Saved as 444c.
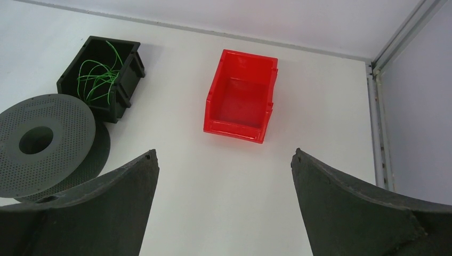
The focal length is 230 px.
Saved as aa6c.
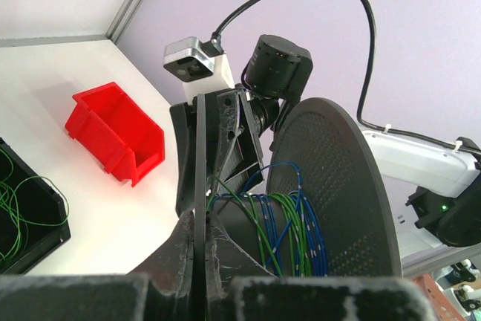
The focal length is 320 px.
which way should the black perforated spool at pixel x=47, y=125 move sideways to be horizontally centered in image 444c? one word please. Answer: right
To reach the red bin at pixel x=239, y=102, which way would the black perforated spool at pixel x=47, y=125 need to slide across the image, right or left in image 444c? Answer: right
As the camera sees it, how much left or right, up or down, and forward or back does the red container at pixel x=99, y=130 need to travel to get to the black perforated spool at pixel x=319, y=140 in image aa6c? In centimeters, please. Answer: right: 24.4, down: 6.5 and back: 38.6
